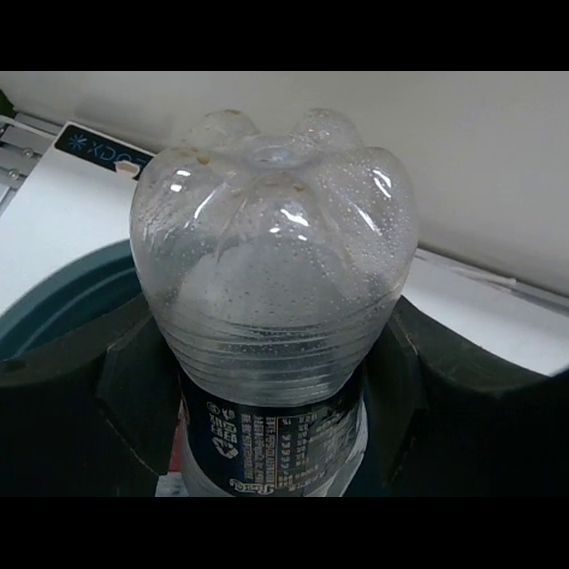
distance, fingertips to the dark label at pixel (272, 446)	2.1 inches
